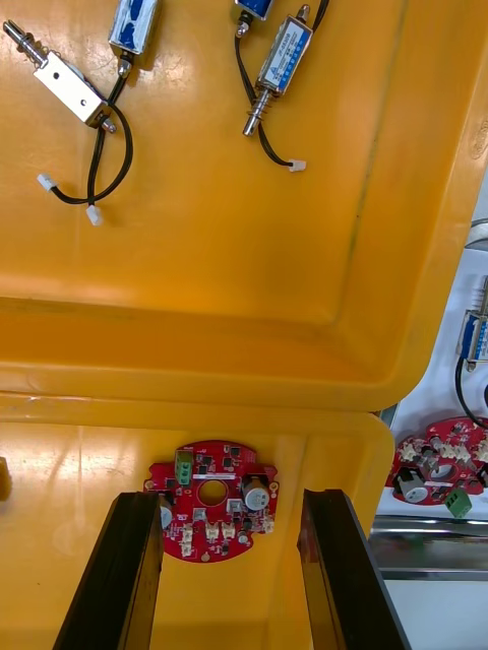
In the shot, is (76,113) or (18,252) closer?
(76,113)

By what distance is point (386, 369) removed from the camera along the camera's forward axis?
18.7 centimetres

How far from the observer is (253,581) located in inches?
12.13

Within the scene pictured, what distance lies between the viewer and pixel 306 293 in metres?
0.236

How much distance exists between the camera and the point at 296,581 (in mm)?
276

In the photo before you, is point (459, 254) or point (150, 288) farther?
point (150, 288)

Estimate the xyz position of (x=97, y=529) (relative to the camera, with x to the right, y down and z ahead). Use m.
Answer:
(-0.096, 0.150, 0.276)

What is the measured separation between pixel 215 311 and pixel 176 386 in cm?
6.9

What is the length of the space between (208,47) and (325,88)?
6.1 cm

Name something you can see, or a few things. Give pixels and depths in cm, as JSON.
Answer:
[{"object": "circuit board", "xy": [211, 498], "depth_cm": 27.2}]

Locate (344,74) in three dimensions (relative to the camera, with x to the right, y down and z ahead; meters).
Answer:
(0.055, -0.121, 0.198)

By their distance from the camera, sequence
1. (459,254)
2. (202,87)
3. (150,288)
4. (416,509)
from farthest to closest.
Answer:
(416,509) → (150,288) → (202,87) → (459,254)

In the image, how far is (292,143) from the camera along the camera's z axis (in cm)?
20.7

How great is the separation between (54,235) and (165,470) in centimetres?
16.1

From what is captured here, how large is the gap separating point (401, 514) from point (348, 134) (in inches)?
10.90

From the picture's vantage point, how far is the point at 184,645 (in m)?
0.317

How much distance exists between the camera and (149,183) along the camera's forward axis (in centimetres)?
20.7

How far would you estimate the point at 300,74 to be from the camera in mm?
197
